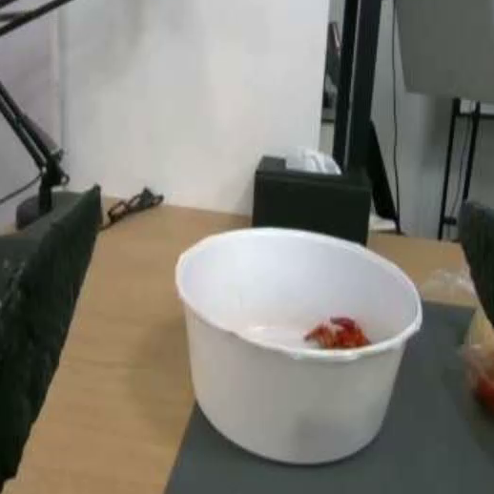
How much is the width of the bowl near (295, 401) in cm? The bowl near (295, 401) is approximately 19.0 cm in width.
what depth is the bowl near (295, 401) at
Give it in cm. In camera coordinates, the bowl near (295, 401) has a depth of 36.9 cm.
